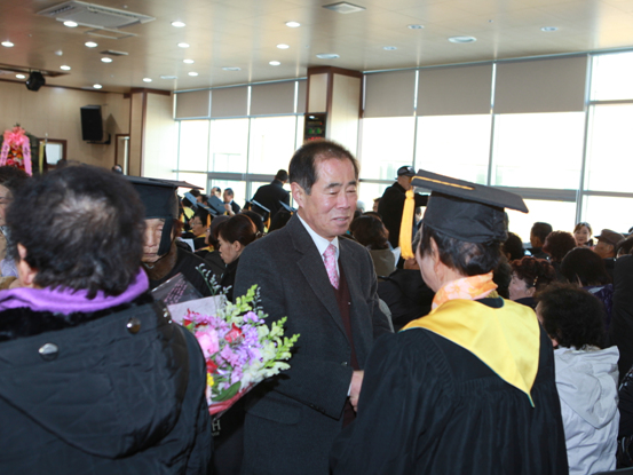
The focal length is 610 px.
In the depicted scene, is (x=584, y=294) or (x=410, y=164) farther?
(x=410, y=164)

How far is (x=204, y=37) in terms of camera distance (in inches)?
386

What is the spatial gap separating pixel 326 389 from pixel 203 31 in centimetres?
856

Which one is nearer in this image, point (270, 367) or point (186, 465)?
point (186, 465)

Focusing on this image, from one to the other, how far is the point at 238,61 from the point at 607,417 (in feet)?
35.3

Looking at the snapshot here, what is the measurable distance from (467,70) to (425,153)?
5.58ft

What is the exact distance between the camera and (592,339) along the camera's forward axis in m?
2.39

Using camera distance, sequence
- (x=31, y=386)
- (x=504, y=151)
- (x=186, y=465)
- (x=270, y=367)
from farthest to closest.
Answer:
(x=504, y=151) → (x=270, y=367) → (x=186, y=465) → (x=31, y=386)

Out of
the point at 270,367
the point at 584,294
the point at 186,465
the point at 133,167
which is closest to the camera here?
the point at 186,465

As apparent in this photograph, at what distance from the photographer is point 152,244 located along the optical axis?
88.0 inches

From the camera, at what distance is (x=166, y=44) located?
10487 mm

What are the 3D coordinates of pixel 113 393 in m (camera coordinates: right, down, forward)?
(-0.36, 0.27, 1.08)

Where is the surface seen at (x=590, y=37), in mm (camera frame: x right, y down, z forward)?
(3734, -2734, 8254)

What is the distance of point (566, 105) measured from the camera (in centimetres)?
943

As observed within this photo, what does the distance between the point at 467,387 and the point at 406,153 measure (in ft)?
34.9

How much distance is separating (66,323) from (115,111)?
18.1 meters

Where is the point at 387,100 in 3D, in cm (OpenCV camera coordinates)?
(138, -268, 1188)

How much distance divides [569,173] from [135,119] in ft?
38.5

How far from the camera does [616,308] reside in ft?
12.0

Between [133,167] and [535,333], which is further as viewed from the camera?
[133,167]

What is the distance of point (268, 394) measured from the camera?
1.98m

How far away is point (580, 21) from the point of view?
7.46 m

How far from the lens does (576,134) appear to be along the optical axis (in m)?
9.49
